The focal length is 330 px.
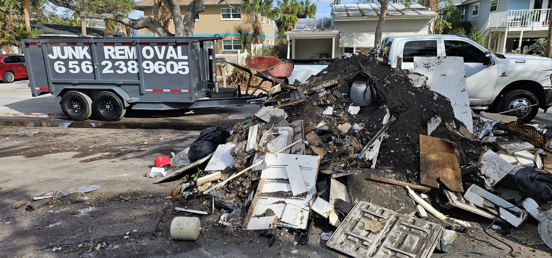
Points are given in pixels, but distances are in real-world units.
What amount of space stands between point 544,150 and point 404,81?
2497mm

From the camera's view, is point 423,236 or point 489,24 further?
point 489,24

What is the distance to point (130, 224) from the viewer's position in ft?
14.1

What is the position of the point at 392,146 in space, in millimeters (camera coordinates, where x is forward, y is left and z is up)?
(5250, -1832, -270)

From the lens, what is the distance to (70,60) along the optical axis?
9.95 meters

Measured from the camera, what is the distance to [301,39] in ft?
75.2

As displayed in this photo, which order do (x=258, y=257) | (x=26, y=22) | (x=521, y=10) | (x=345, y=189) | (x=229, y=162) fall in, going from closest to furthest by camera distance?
(x=258, y=257) → (x=345, y=189) → (x=229, y=162) → (x=521, y=10) → (x=26, y=22)

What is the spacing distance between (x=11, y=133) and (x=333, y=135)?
8631mm

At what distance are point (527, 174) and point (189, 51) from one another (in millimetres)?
8117

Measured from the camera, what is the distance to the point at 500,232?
4.10 metres

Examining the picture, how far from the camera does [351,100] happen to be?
6406 mm

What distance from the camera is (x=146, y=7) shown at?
2827 centimetres

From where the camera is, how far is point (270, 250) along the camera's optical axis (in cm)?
378

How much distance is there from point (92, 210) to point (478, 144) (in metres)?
6.09

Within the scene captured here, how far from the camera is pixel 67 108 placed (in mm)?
10320

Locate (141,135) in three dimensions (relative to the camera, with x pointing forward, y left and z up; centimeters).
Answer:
(862, 347, -16)

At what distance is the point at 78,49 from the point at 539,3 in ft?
89.3

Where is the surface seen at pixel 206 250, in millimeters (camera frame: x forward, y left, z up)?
(3770, 788, -1375)

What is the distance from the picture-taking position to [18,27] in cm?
2533

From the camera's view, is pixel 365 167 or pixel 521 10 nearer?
pixel 365 167

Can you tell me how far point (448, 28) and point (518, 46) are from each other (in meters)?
5.27

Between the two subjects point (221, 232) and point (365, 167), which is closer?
point (221, 232)

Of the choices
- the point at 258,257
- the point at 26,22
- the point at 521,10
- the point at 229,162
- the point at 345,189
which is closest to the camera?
the point at 258,257
